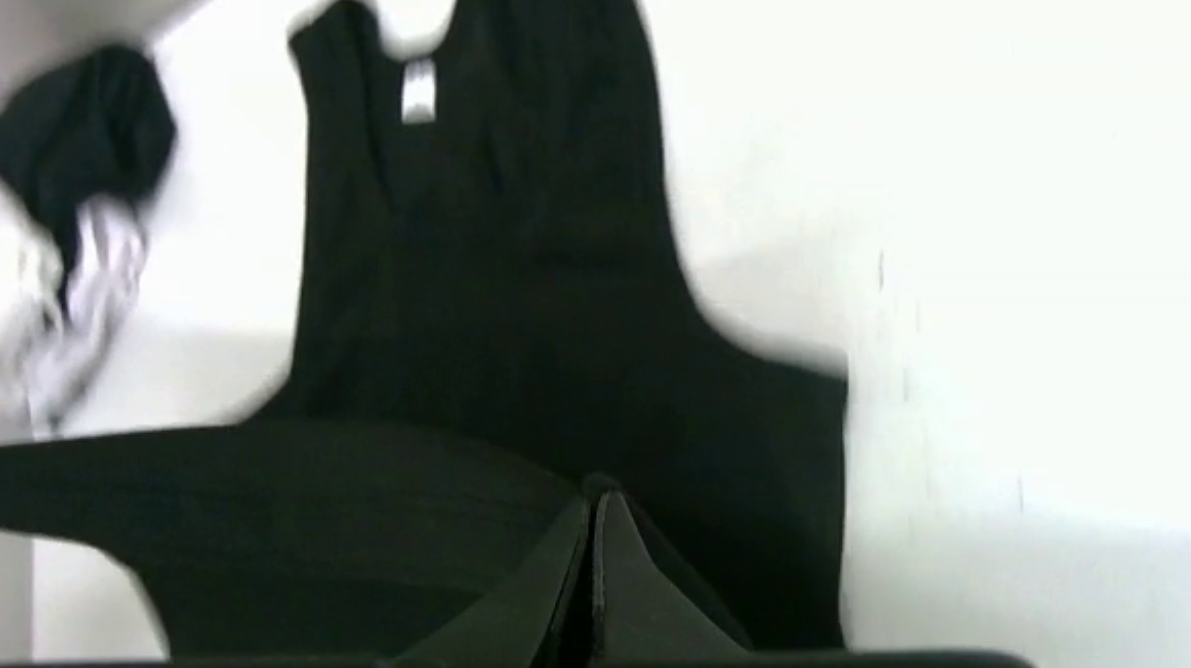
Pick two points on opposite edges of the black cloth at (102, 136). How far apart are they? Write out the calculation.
True size ≈ 12.2 cm
Edge pixels: (19, 200), (162, 91)
Size in the image = √((162 - 19)² + (200 - 91)²) = 180 px
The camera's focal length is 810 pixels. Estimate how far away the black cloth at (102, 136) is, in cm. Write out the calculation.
Distance from the camera = focal length · true size / size in the image = 810 · 12.2 / 180 = 54.9 cm
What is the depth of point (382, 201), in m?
0.42
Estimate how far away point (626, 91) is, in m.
0.33
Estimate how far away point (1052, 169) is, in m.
0.25
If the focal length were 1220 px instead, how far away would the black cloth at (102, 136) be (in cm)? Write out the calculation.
Distance from the camera = focal length · true size / size in the image = 1220 · 12.2 / 180 = 82.7 cm
